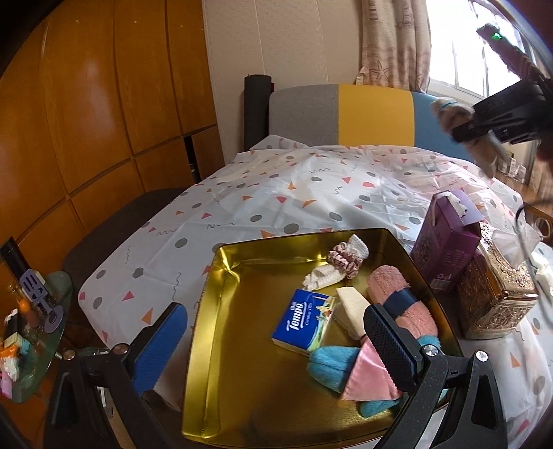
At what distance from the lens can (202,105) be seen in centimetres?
116.4

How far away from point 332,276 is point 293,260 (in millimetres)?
85

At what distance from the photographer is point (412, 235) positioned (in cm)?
37.4

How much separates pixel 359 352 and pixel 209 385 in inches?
6.64

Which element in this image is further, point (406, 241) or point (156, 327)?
point (406, 241)

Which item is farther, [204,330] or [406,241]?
[406,241]

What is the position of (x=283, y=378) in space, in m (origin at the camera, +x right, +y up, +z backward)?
(0.010, -0.152, -0.199)

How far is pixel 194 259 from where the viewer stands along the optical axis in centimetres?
39.1

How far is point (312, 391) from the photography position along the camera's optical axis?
18.1cm

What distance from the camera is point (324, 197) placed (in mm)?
486

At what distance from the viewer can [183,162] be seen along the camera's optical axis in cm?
113.7

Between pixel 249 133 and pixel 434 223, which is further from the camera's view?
pixel 249 133

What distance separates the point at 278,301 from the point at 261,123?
43.71 inches

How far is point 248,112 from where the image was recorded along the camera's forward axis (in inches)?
43.08

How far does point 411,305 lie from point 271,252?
22.3 cm

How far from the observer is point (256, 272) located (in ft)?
1.113

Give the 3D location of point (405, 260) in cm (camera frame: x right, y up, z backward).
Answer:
(18.6, -2.8, -26.1)

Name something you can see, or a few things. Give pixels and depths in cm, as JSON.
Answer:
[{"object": "Tempo tissue pack", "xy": [304, 322], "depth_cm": 22.3}, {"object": "gold tray", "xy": [241, 327], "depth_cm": 25.9}, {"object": "pink towel roll", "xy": [396, 296], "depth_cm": 22.4}, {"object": "scrunchie", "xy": [344, 263], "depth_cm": 27.1}]
